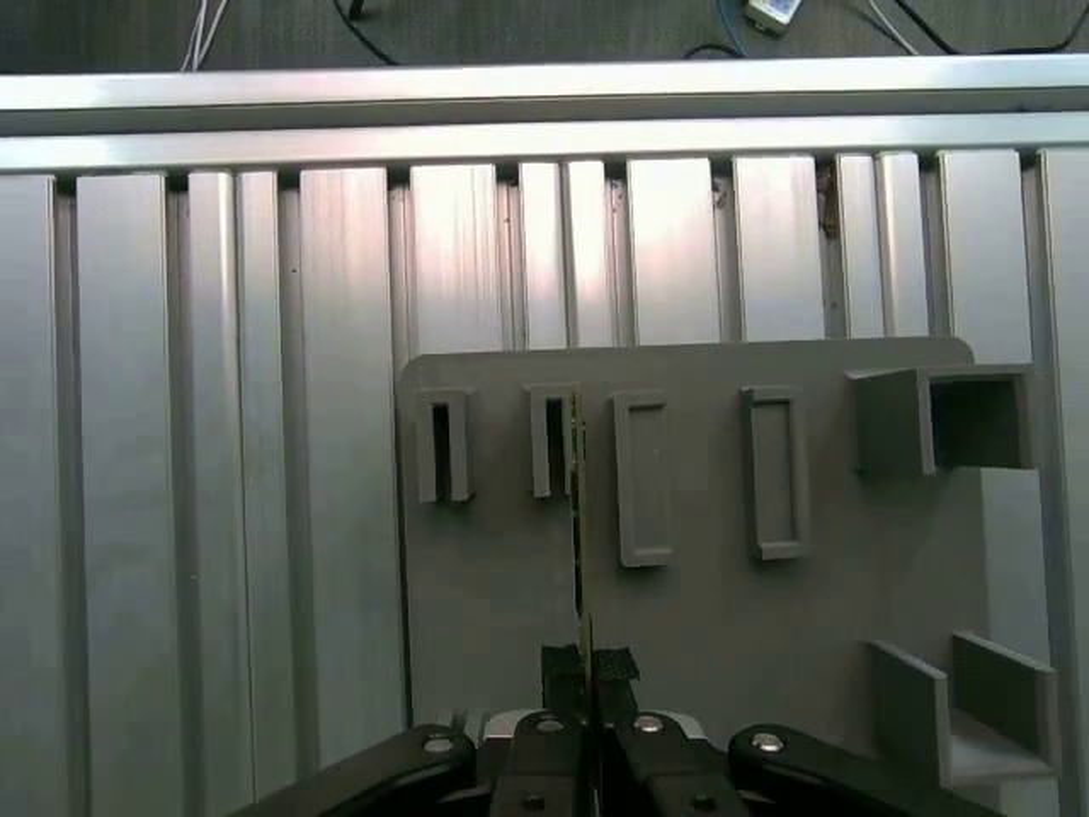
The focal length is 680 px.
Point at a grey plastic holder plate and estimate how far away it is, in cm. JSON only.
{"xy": [751, 560], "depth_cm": 23.6}
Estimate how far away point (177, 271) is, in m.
0.245
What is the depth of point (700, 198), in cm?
24.9
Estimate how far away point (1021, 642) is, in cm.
24.6
